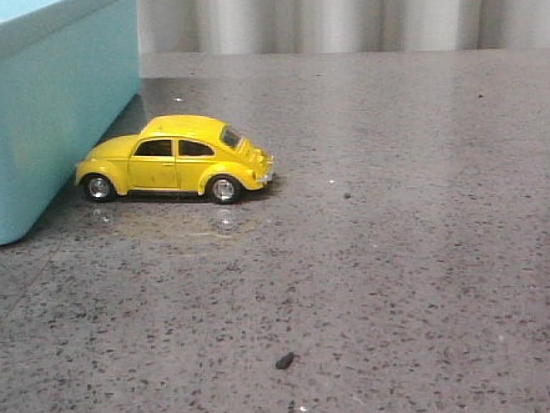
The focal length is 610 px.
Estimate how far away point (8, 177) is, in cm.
27.6
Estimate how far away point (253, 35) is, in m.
0.728
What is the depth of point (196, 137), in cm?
32.5
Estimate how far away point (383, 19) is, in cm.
79.5
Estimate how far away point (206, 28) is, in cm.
78.2
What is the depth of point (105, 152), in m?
0.333
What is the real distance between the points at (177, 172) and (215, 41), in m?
0.467
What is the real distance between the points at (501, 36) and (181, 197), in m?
0.582
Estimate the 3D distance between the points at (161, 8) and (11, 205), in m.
0.509
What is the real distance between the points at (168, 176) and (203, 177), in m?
0.019
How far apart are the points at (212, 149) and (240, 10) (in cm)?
42.9
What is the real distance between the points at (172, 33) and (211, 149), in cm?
48.0
